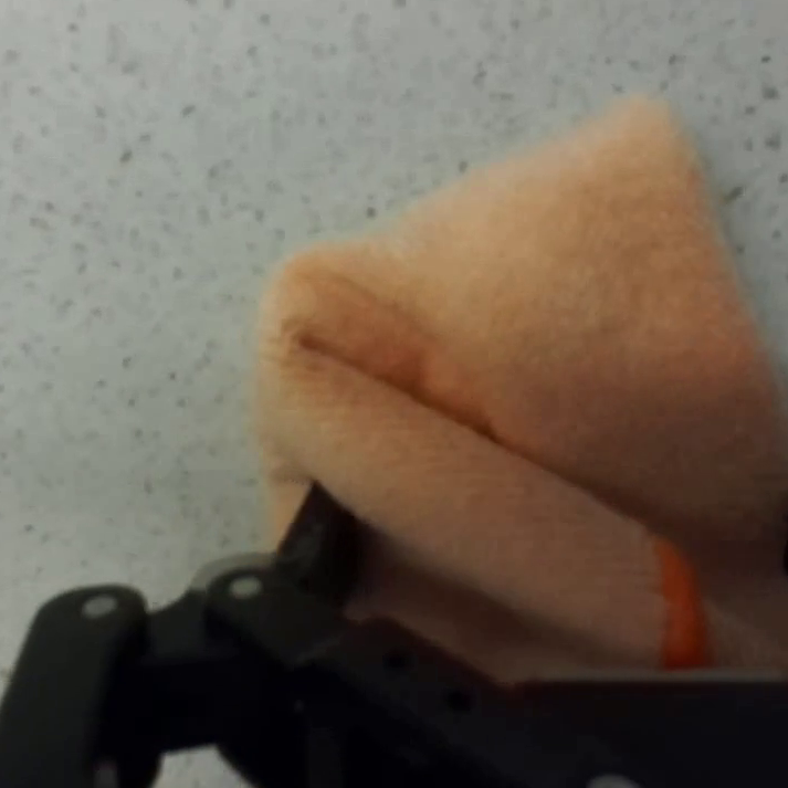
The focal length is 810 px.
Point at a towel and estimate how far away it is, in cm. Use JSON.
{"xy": [519, 394], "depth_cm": 14.6}
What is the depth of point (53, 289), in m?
0.149
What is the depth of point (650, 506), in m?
0.153
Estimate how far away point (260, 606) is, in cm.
10.9
